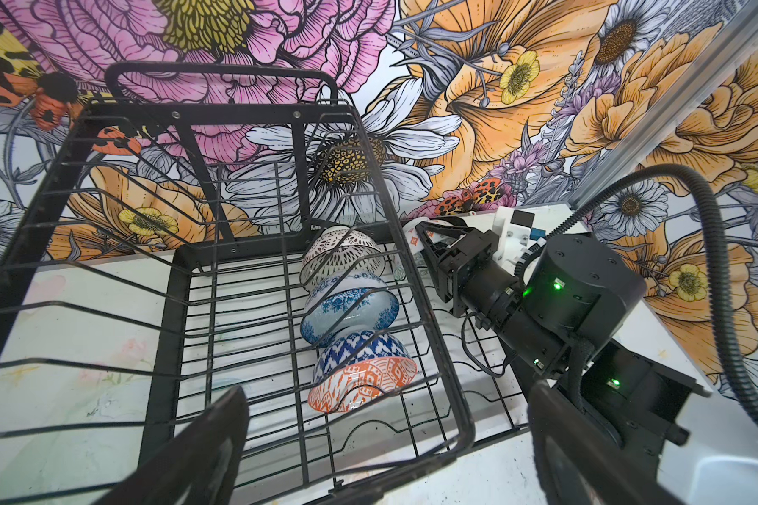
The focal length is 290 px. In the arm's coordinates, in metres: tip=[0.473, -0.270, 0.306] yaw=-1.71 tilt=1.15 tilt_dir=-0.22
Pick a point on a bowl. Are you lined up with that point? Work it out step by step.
Bowl: pixel (381, 370)
Where the gripper would land, going straight down: (339, 464)
Gap right in the image ~ 0.027 m
Gap up in the image ~ 0.063 m
Image right, in the arm's axes = (cos(yaw), sin(yaw)) = (cos(-1.71), sin(-1.71)) = (-0.139, -0.990)
Image up, in the arm's axes = (-sin(yaw), cos(yaw)) = (0.990, -0.139)
Move = gap right * image right + gap up * image up = 0.027 * (-0.139, -0.990) + 0.063 * (0.990, -0.139) = (0.059, -0.035) m
New position = tip + move = (0.473, -0.270) + (0.059, -0.035) = (0.532, -0.305) m
Length of the move = sqrt(0.059**2 + (-0.035)**2) = 0.069 m
Lined up (within 0.02 m)? 0.069 >= 0.02, so no
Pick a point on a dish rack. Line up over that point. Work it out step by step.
Dish rack: pixel (234, 276)
Where the gripper would land, going straight down: (339, 464)
Gap right in the image ~ -0.170 m
Gap up in the image ~ 0.207 m
Image right, in the arm's axes = (cos(yaw), sin(yaw)) = (cos(-1.71), sin(-1.71)) = (-0.139, -0.990)
Image up, in the arm's axes = (-sin(yaw), cos(yaw)) = (0.990, -0.139)
Move = gap right * image right + gap up * image up = -0.170 * (-0.139, -0.990) + 0.207 * (0.990, -0.139) = (0.229, 0.140) m
New position = tip + move = (0.473, -0.270) + (0.229, 0.140) = (0.702, -0.130) m
Length of the move = sqrt(0.229**2 + 0.140**2) = 0.268 m
Lined up before moving (within 0.02 m)? 0.268 >= 0.02, so no
